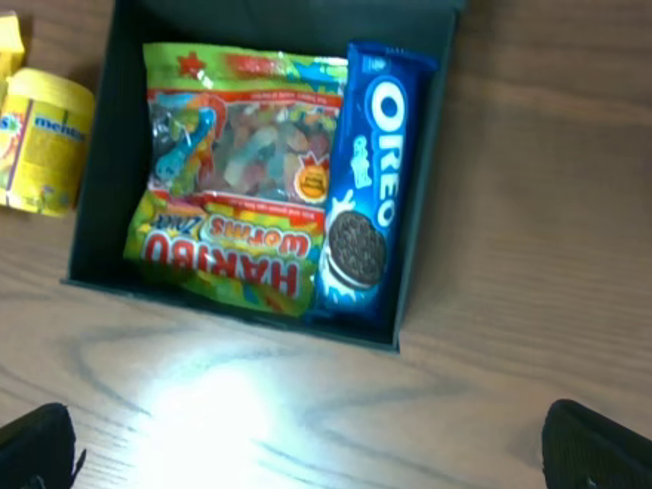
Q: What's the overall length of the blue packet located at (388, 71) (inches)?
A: 6.4 in.
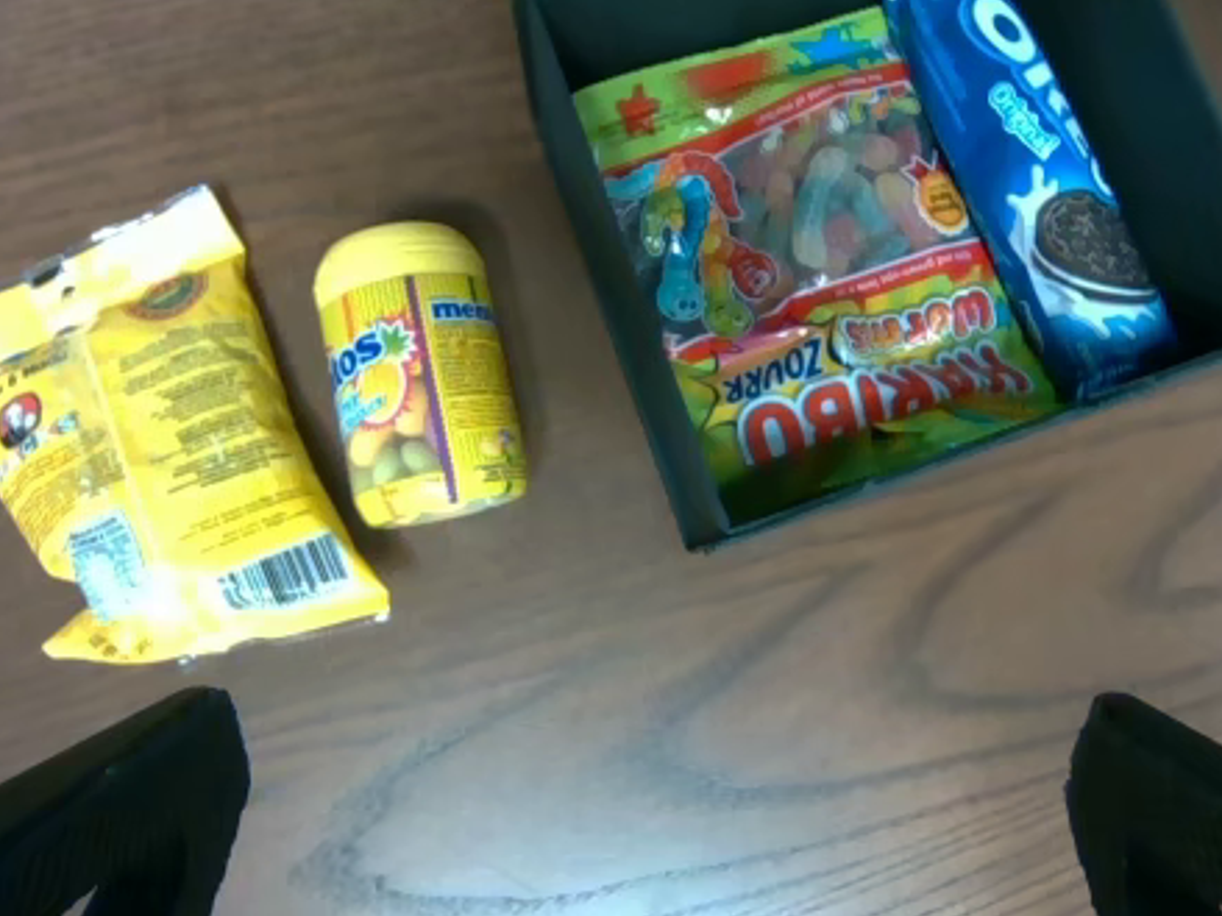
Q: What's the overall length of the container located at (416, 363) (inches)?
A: 3.7 in.
